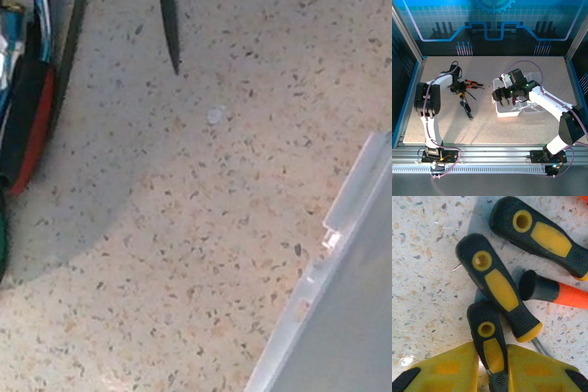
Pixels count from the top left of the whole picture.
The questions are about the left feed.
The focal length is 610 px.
Estimate the camera's range to point 61,240. about 0.302 meters
What is the depth value of point 144,113? about 0.291 meters
What's the distance from my viewpoint to point 145,70? about 0.295 meters
Is point 372,176 farther from the camera than point 235,65, or is it the other way around? point 235,65
Report the depth value at point 318,142. about 0.250 meters
For this image, is point 341,145 less than 0.5 meters away from the camera? yes
How far do you reckon point 341,145 is from point 235,65? about 0.064 meters
